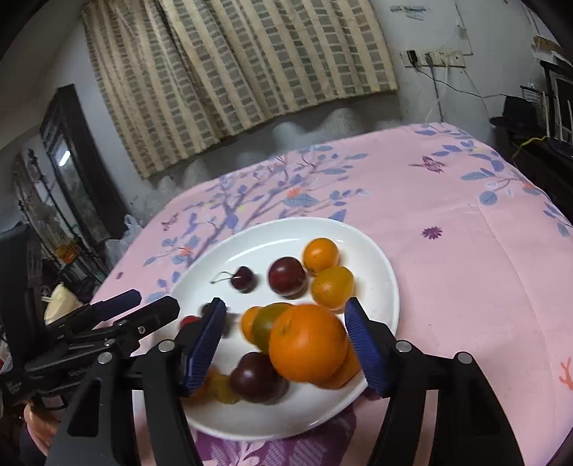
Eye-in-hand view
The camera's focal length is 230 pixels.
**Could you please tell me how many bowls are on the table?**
One bowl

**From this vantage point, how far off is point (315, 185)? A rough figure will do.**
409 mm

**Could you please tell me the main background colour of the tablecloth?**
Light pink

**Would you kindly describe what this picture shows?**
A black robotic gripper reaches towards round fruit-like items in a bowl on a floral-patterned tablecloth, with a curtain hanging on the wall behind.

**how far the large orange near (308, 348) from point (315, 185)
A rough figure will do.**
338 mm

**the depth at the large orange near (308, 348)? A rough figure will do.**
109 mm

